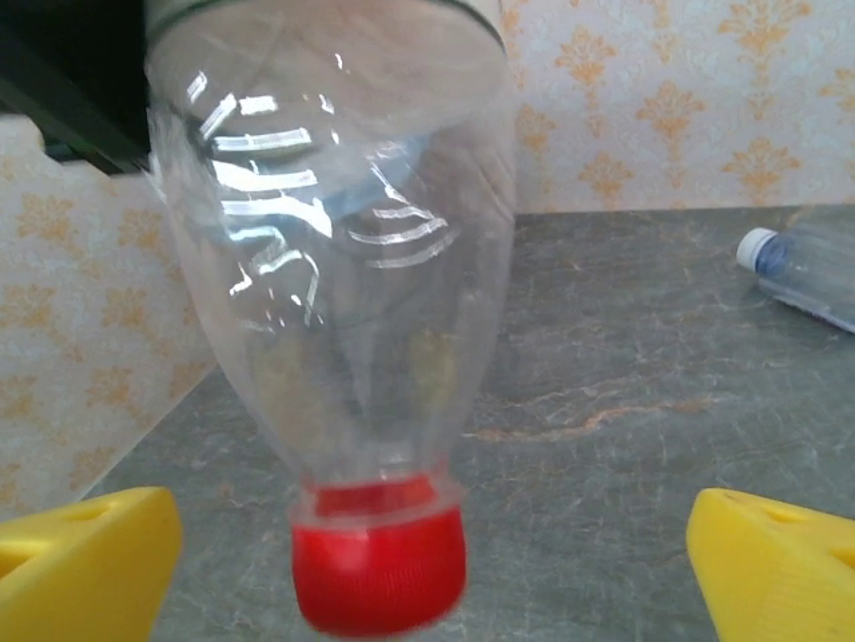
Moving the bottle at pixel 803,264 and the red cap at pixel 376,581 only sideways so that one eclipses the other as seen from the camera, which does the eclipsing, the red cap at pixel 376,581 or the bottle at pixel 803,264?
The red cap.
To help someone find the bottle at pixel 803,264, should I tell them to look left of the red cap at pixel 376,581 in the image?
No.
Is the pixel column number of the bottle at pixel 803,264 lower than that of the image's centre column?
No.
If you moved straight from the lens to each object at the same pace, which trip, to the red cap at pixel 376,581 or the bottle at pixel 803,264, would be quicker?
The red cap.
